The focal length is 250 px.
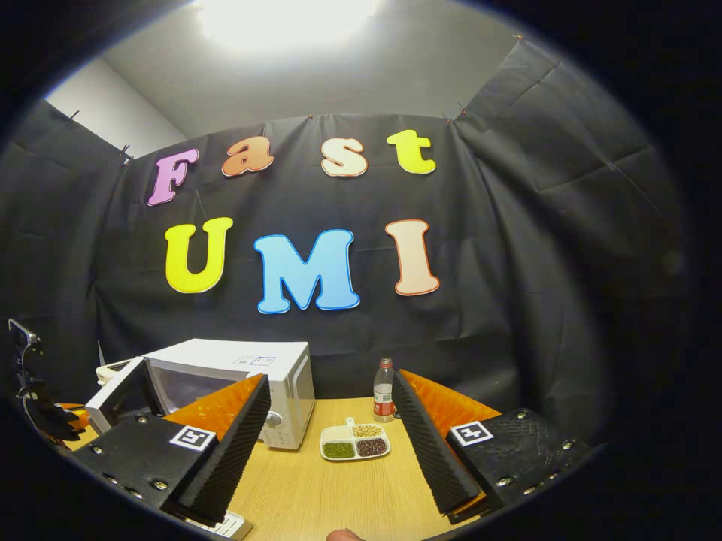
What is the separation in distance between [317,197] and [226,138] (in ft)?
2.044

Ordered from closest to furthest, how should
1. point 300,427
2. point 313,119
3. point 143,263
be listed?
point 300,427, point 143,263, point 313,119

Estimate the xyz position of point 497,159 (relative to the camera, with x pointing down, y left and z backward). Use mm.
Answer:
(-486, -551, -745)

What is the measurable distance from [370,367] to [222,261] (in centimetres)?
65.6

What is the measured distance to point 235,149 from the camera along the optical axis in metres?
0.840

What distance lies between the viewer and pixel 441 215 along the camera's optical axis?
0.858 meters

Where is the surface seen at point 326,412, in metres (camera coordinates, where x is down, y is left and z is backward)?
(0.458, 0.085, -0.569)

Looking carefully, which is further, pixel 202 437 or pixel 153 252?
pixel 153 252

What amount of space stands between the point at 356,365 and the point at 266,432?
0.414m

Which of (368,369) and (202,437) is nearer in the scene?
(202,437)

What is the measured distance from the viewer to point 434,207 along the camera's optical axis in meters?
0.864

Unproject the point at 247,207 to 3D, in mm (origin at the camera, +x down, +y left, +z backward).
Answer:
(-276, 420, -803)

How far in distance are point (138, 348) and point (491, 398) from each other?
1.419m

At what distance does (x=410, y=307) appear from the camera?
2.579ft

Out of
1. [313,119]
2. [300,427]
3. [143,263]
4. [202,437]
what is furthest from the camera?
[313,119]

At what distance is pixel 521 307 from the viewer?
694mm

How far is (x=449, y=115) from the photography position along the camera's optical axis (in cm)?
100.0

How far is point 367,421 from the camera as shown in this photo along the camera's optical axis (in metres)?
0.523

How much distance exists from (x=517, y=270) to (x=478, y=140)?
2.063ft

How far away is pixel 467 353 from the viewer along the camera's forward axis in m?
0.755

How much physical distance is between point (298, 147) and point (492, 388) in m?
1.316

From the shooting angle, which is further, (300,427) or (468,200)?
(468,200)

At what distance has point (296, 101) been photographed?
1.862 m
